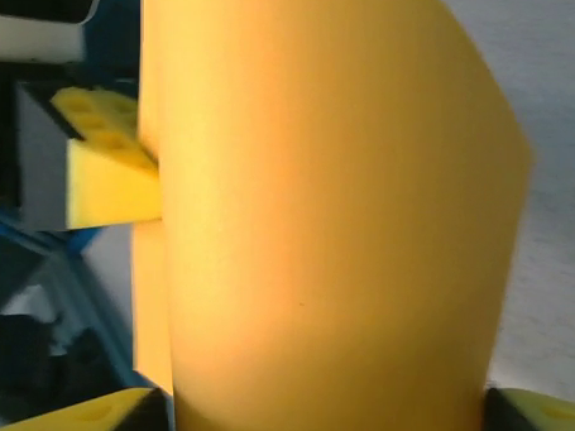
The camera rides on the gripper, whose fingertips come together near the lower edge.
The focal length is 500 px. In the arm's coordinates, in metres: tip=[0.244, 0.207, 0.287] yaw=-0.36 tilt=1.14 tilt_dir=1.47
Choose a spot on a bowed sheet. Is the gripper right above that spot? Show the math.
Bowed sheet: pixel (315, 236)
Spot straight below the gripper: (323, 412)
Error right in the picture ≈ 0.017 m
Error up in the picture ≈ 0.016 m
Picture right, in the arm's axes = (cos(yaw), sin(yaw)) = (cos(-0.36), sin(-0.36)) = (0.936, -0.352)
Picture up, in the arm's axes = (-sin(yaw), cos(yaw)) = (0.352, 0.936)
Move = error right · picture right + error up · picture up = 0.017 · (0.936, -0.352) + 0.016 · (0.352, 0.936) = (0.022, 0.009) m
Target = tip + move = (0.244, 0.207) + (0.022, 0.009) = (0.266, 0.216) m
Length of the move = √(0.022² + 0.009²) = 0.024 m
Lined up (within 0.02 m)? 0.024 ≥ 0.02, so no
